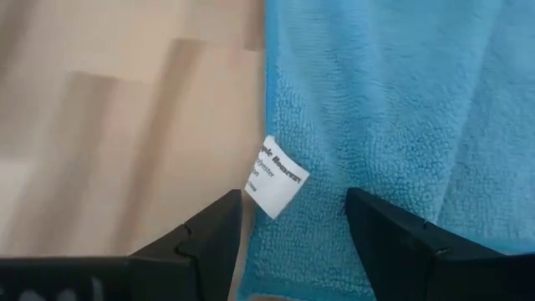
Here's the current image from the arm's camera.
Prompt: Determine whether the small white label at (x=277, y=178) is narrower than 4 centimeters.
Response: Yes

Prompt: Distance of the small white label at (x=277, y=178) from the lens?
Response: I'd estimate 11.2 centimeters.

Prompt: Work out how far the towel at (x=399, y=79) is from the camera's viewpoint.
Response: About 12.6 centimeters from the camera.

